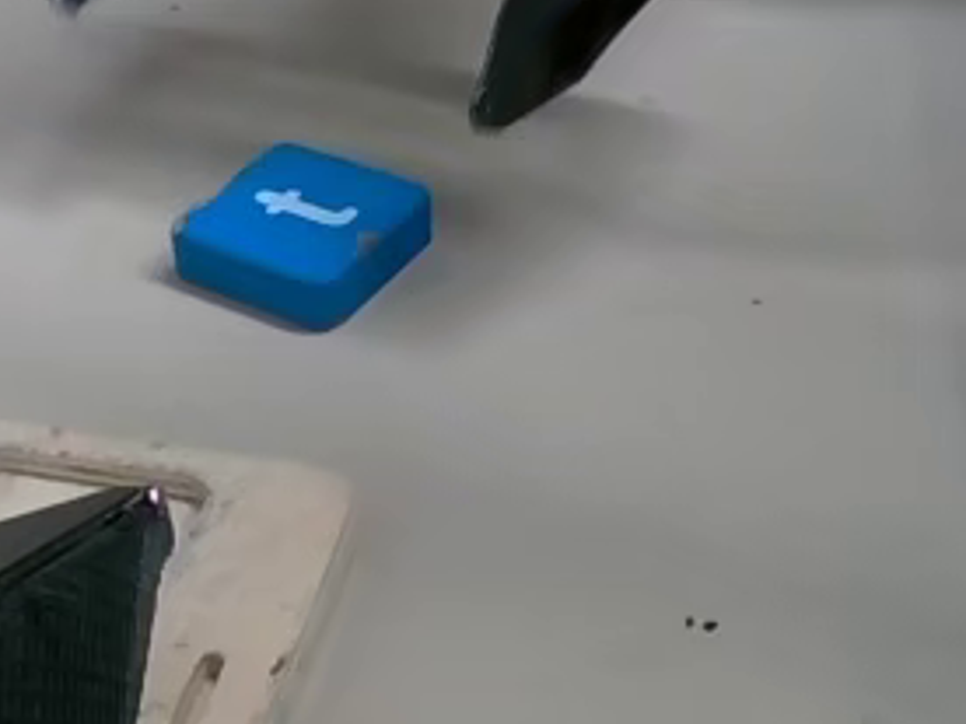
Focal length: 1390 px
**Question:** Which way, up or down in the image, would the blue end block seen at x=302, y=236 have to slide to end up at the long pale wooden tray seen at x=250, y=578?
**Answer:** down

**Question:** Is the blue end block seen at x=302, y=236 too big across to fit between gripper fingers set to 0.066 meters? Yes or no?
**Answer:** no

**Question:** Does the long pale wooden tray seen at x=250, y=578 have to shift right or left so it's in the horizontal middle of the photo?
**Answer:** right

